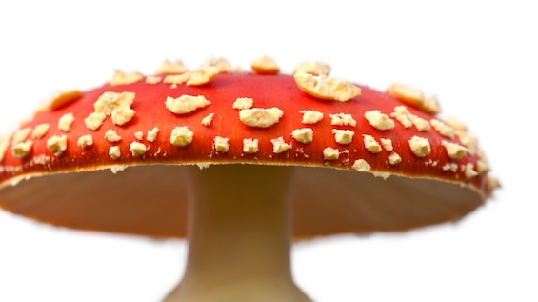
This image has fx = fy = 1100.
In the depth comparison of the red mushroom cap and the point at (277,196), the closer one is the red mushroom cap.
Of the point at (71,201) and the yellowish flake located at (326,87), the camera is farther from the point at (71,201).
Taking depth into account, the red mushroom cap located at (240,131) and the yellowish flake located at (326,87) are 25 mm apart.
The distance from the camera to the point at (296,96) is 250 mm.
